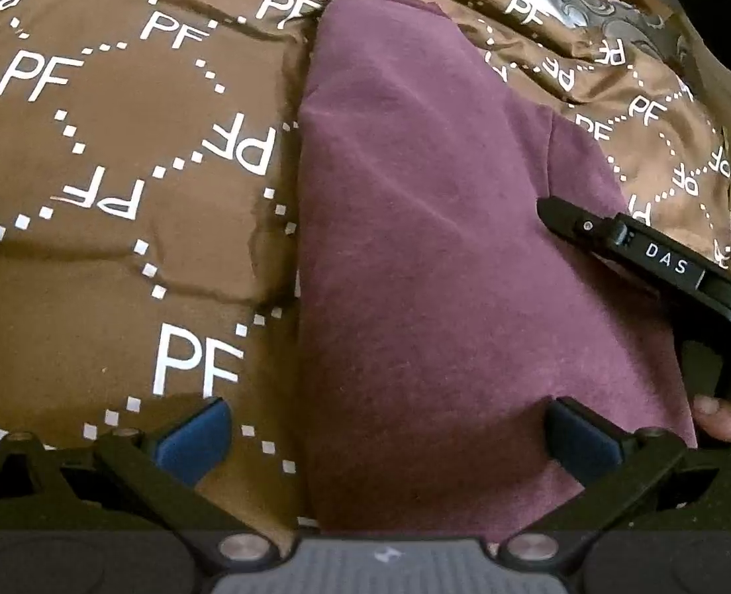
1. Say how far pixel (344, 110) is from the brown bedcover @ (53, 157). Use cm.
about 11.7 centimetres
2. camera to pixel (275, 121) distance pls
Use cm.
about 21.2 centimetres
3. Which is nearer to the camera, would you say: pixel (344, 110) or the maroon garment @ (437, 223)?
the maroon garment @ (437, 223)
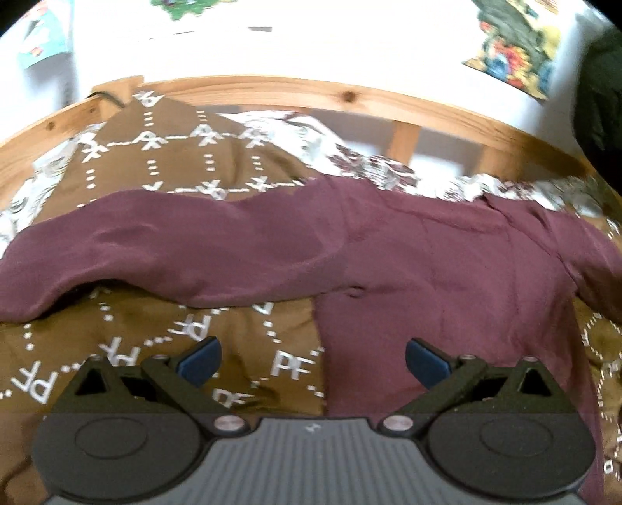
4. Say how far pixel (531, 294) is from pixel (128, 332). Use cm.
about 42.9 centimetres
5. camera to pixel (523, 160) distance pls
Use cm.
about 43.1 centimetres
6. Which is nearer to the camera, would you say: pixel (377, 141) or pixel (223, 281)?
pixel (223, 281)
